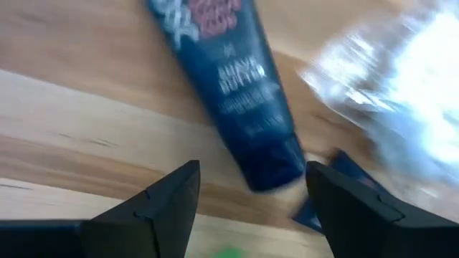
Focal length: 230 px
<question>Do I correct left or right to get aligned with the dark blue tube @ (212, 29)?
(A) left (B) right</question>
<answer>A</answer>
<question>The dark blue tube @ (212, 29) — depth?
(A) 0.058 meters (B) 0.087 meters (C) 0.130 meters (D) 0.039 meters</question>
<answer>B</answer>
